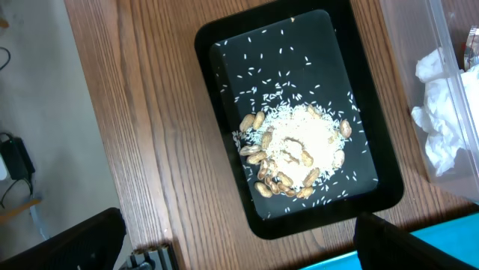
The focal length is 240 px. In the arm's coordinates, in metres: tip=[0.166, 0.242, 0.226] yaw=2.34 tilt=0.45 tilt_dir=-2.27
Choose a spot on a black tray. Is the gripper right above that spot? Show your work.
Black tray: pixel (322, 34)
Going straight down, the gripper lands at: (248, 159)
Offset right in the picture ~ 0.096 m
Offset up in the picture ~ 0.163 m
Picture right, in the arm's axes = (cos(yaw), sin(yaw)) = (cos(2.34), sin(2.34)) = (-0.696, 0.718)
Picture up, in the arm's axes = (-sin(yaw), cos(yaw)) = (-0.718, -0.696)
Move = offset right * picture right + offset up * picture up = 0.096 * (-0.696, 0.718) + 0.163 * (-0.718, -0.696) = (-0.184, -0.045) m
Target = tip + move = (0.166, 0.242) + (-0.184, -0.045) = (-0.018, 0.197) m
Distance to move = sqrt((-0.184)**2 + (-0.045)**2) = 0.189 m
Lined up (within 0.02 m)? 0.189 >= 0.02, so no
